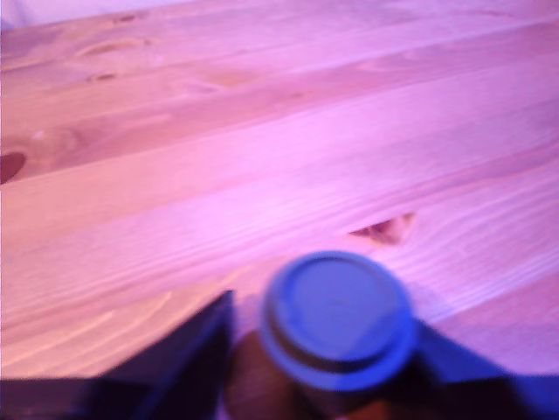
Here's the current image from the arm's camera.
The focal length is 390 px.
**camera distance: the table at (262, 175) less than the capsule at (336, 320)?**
No

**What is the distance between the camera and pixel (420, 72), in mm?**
257 mm

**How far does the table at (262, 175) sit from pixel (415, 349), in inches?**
4.6 in

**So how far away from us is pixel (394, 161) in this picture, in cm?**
19.1 cm

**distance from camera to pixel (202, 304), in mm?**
138 mm

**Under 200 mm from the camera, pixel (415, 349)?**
Yes

